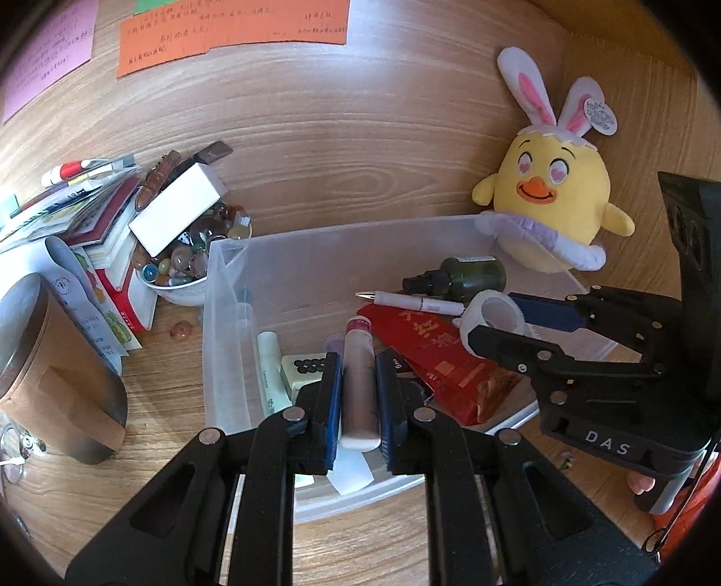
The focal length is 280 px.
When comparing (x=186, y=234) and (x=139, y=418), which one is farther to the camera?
(x=186, y=234)

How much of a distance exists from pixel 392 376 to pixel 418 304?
12.6cm

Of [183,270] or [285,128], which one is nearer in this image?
[183,270]

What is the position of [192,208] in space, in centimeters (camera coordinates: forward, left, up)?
(16.5, 12.0, 5.9)

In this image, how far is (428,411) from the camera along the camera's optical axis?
0.08 metres

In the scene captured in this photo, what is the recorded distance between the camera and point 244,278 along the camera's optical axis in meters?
0.18

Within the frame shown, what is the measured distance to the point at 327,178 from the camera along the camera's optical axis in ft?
0.87

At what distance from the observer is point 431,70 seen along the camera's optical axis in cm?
21.1

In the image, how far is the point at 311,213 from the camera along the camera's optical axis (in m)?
0.28

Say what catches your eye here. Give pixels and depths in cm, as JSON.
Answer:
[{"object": "white pen", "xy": [415, 302], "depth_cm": 21.9}, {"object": "wooden worktop", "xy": [149, 360], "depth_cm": 17.3}, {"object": "slim pink tube", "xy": [359, 383], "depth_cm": 10.8}]

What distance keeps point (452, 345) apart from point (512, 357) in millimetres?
75

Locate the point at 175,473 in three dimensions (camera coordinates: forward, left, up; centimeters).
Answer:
(4.8, 4.8, -4.7)

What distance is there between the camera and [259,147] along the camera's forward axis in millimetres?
218

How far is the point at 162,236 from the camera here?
162mm

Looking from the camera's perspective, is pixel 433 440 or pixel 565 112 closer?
pixel 433 440

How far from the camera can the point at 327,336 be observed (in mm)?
210

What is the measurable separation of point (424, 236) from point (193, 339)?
0.21 meters

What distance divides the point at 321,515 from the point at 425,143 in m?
0.33
